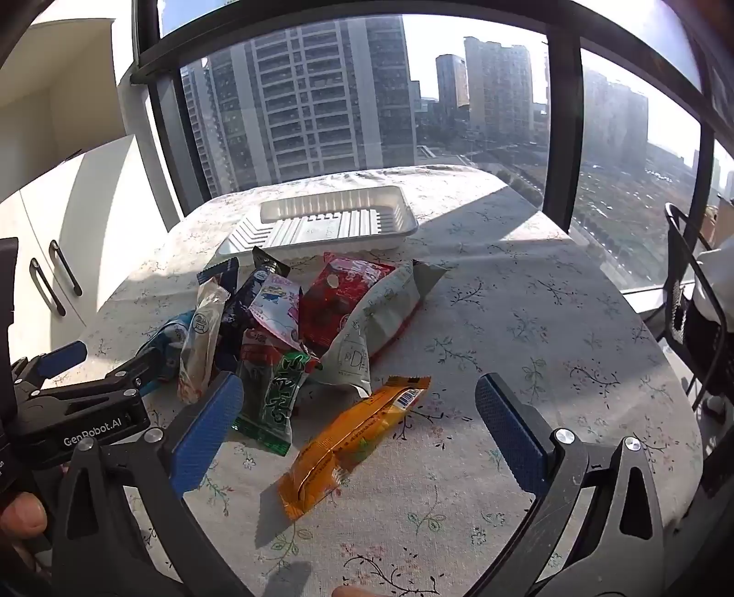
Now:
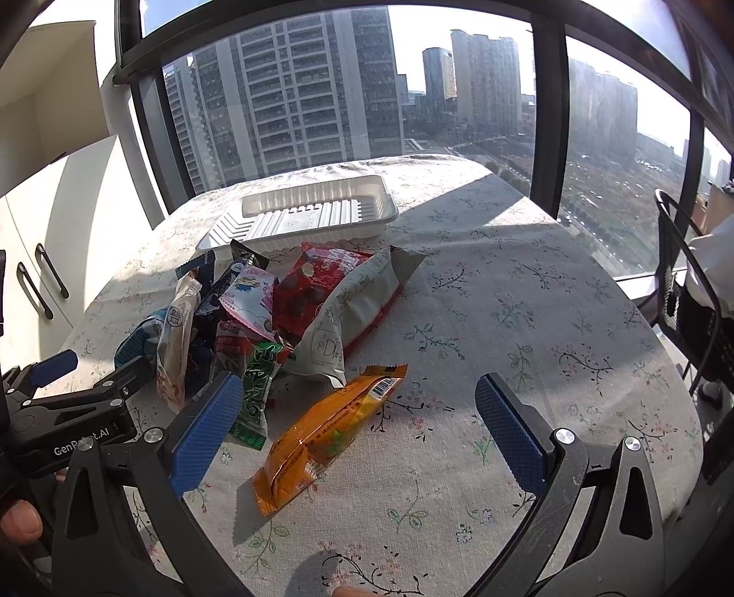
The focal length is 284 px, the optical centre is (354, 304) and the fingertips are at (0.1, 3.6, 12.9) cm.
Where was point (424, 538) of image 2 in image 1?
[441, 540]
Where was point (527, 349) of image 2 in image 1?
[541, 363]
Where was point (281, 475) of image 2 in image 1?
[309, 481]
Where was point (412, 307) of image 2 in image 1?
[432, 320]
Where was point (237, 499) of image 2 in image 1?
[261, 503]
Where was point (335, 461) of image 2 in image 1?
[358, 467]
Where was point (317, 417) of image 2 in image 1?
[344, 426]
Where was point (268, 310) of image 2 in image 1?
[295, 320]
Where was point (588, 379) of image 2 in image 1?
[597, 393]
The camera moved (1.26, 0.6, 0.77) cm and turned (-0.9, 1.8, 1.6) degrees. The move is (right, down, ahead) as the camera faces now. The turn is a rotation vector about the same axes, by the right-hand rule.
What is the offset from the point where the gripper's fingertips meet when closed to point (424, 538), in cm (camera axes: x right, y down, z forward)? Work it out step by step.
Match in image 1: (441, 540)
Lens distortion: too large to triangulate
Estimated depth ≈ 11.3 cm
Right of the camera ≈ 3.9 cm
Down from the camera ≈ 12.9 cm
Offset = (right, down, depth) - fingertips = (3.9, 12.9, 11.3) - (0.1, 3.6, 12.9) = (3.8, 9.3, -1.6) cm
Between the fingers? no
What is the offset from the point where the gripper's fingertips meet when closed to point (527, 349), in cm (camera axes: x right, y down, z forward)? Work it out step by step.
Match in image 1: (541, 363)
Lens distortion: too large to triangulate
Estimated depth ≈ 19.9 cm
Right of the camera ≈ 14.2 cm
Down from the camera ≈ 3.7 cm
Offset = (right, down, depth) - fingertips = (14.2, 3.7, 19.9) - (0.1, 3.6, 12.9) = (14.1, 0.1, 7.0) cm
Between the fingers? no
